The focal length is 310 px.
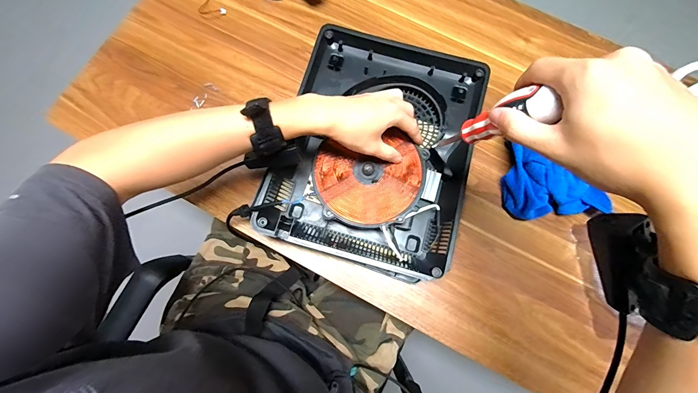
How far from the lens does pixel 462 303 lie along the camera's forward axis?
0.46 metres

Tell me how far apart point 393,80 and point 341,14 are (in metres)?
0.19

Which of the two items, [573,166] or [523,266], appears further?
[523,266]

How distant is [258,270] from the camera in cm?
64.7

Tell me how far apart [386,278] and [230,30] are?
50.2 centimetres

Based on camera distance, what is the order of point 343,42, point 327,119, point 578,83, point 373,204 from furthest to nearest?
point 343,42, point 373,204, point 327,119, point 578,83

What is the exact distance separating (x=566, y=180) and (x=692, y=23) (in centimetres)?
204.3

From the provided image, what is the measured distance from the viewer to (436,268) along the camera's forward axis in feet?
1.37

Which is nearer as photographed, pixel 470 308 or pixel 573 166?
pixel 573 166

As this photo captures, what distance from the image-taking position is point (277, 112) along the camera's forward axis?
34.5cm

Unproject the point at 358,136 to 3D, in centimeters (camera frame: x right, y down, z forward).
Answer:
(1.1, -7.3, 38.1)

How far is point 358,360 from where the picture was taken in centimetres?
59.0

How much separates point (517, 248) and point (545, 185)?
10.7 cm

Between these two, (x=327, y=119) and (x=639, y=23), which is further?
(x=639, y=23)

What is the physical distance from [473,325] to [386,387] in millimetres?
353

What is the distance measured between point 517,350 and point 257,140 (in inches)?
17.89

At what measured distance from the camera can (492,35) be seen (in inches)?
21.82

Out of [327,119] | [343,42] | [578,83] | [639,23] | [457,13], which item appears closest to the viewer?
[578,83]

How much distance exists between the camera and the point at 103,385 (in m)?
0.23

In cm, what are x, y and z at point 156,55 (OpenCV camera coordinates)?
(-33.5, -24.5, 54.6)

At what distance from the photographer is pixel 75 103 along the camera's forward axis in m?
0.53

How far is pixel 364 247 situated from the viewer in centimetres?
45.9

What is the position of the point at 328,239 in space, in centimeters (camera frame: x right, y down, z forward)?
(-3.0, 6.3, 46.0)
